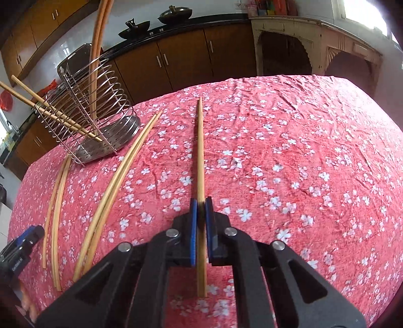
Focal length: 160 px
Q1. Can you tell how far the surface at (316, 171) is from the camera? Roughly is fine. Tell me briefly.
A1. Roughly 0.13 m from the viewpoint.

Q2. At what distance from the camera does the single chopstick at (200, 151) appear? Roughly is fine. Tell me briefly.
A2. Depth: 0.17 m.

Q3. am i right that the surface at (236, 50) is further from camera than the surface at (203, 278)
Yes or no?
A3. yes

